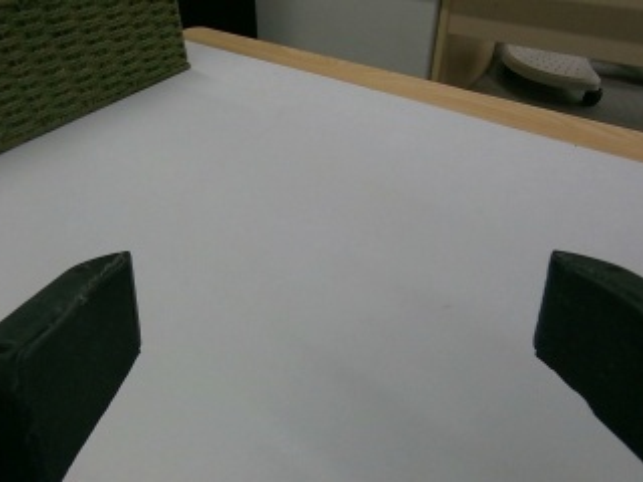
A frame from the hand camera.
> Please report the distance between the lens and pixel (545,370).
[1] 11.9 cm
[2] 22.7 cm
[2] 22.7 cm
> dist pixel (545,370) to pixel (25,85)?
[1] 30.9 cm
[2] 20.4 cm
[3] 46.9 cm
[3] 46.9 cm
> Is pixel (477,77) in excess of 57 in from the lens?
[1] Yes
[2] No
[1] Yes
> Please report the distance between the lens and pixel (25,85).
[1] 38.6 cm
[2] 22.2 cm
[1] 38.6 cm
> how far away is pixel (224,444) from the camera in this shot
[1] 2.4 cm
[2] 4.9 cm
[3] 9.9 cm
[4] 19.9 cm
[4] 19.9 cm
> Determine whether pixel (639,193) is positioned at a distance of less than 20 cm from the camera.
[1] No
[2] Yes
[1] No
